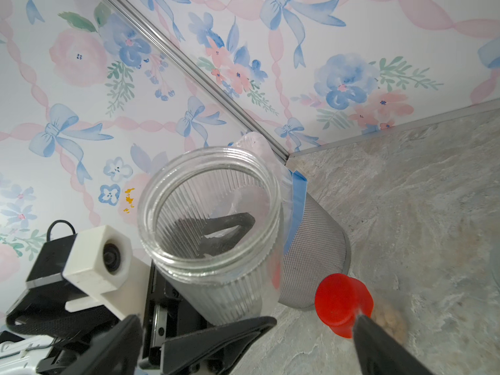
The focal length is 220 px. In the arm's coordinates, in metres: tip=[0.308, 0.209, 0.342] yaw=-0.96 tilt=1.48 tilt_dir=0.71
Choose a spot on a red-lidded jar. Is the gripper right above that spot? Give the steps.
Red-lidded jar: pixel (342, 303)
Going straight down, the gripper lands: below the picture
Error right in the picture ≈ -0.046 m
Error up in the picture ≈ 0.115 m
Picture right, in the arm's axes = (cos(yaw), sin(yaw)) = (cos(-0.96), sin(-0.96)) = (0.574, -0.819)
Picture up, in the arm's axes = (-sin(yaw), cos(yaw)) = (0.819, 0.574)
Move = error right × picture right + error up × picture up = -0.046 × (0.574, -0.819) + 0.115 × (0.819, 0.574) = (0.068, 0.104) m
New position = tip + move = (0.308, 0.209) + (0.068, 0.104) = (0.376, 0.313) m
Length of the move = √(0.068² + 0.104²) = 0.124 m
Lined up (within 0.02 m)? 0.124 ≥ 0.02, so no
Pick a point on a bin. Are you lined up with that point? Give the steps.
Bin: pixel (318, 248)
Going straight down, the gripper lands: below the picture
Error right in the picture ≈ -0.067 m
Error up in the picture ≈ 0.236 m
Picture right, in the arm's axes = (cos(yaw), sin(yaw)) = (cos(-0.96), sin(-0.96)) = (0.574, -0.819)
Picture up, in the arm's axes = (-sin(yaw), cos(yaw)) = (0.819, 0.574)
Move = error right × picture right + error up × picture up = -0.067 × (0.574, -0.819) + 0.236 × (0.819, 0.574) = (0.155, 0.190) m
New position = tip + move = (0.308, 0.209) + (0.155, 0.190) = (0.463, 0.399) m
Length of the move = √(0.155² + 0.190²) = 0.245 m
Lined up (within 0.02 m)? 0.245 ≥ 0.02, so no
